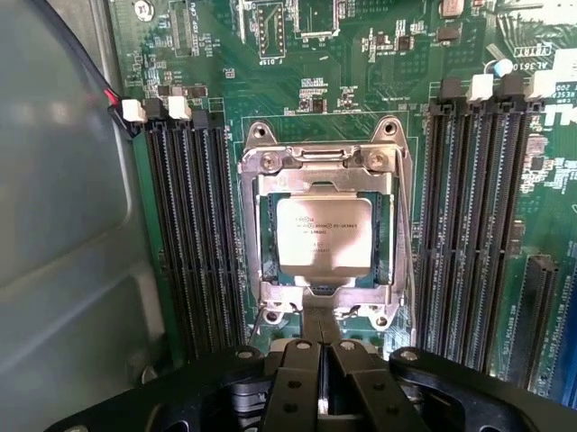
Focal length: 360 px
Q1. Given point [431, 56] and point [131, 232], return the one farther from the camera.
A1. point [131, 232]

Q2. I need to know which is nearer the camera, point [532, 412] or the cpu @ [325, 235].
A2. point [532, 412]

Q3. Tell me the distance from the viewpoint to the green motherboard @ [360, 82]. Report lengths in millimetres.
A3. 145 millimeters

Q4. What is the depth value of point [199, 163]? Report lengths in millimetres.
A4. 163 millimeters

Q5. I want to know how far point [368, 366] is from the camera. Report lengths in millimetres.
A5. 96 millimeters

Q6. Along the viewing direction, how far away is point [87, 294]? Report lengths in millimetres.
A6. 145 millimeters

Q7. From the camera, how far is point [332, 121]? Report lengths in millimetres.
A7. 152 millimeters

